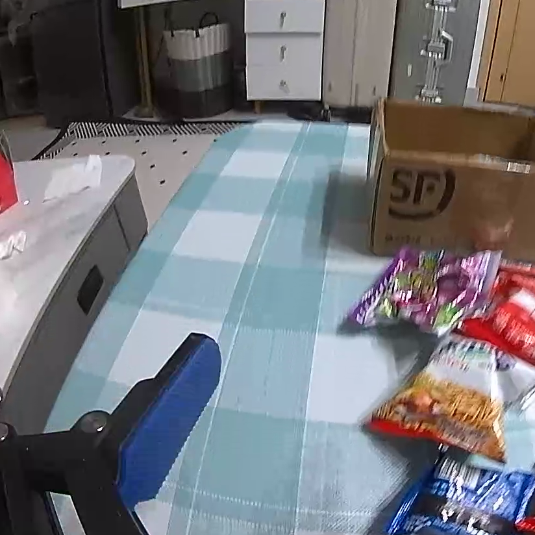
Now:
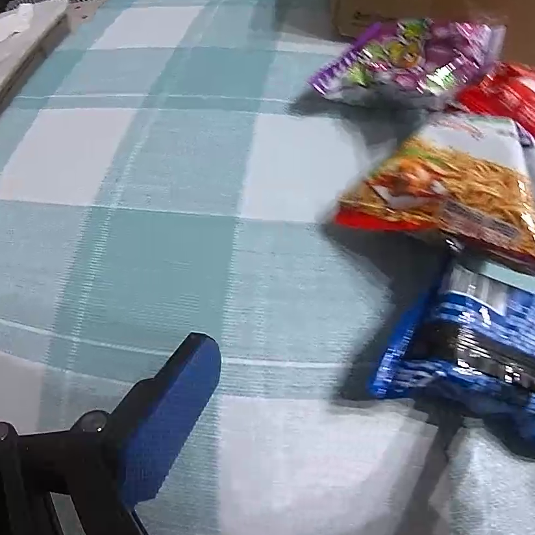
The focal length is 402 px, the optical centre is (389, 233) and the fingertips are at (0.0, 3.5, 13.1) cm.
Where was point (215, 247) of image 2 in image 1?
[290, 438]
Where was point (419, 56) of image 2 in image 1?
[433, 289]
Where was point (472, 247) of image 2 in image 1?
[456, 448]
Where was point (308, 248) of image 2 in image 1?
[352, 441]
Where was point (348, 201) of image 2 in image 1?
[379, 413]
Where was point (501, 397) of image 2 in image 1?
out of view
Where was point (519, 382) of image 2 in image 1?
[482, 529]
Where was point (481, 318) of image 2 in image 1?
[457, 493]
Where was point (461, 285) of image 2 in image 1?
[447, 471]
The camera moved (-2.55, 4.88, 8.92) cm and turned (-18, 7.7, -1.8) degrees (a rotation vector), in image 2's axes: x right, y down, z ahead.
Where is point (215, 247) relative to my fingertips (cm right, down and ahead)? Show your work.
Match in image 1: (290, 438)
Lens distortion: too large to triangulate
Depth ≈ 15.7 cm
Right of the camera ≈ -7.3 cm
Down from the camera ≈ 0.6 cm
Offset = (right, down, depth) − fingertips = (-7.3, 0.6, 15.7) − (0.0, 3.5, 13.1) = (-7.3, -2.9, 2.6) cm
Between the fingers? no
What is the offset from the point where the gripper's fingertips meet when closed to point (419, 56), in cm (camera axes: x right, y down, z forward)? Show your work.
Match in image 1: (433, 289)
Lens distortion: too large to triangulate
Depth ≈ 21.5 cm
Right of the camera ≈ 1.7 cm
Down from the camera ≈ -10.2 cm
Offset = (right, down, depth) − fingertips = (1.7, -10.2, 21.5) − (0.0, 3.5, 13.1) = (1.7, -13.7, 8.4) cm
Between the fingers? no
